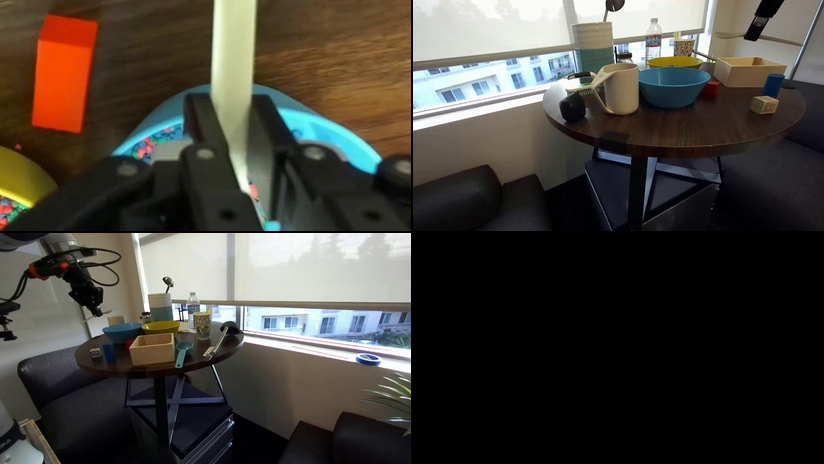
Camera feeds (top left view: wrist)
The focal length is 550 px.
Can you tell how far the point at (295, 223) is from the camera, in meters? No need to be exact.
0.14 meters

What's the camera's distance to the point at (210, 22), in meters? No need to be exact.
0.31 meters

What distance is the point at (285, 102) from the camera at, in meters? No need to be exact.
0.29 meters

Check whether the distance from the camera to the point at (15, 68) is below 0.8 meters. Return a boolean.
true

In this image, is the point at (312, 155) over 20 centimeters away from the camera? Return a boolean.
false

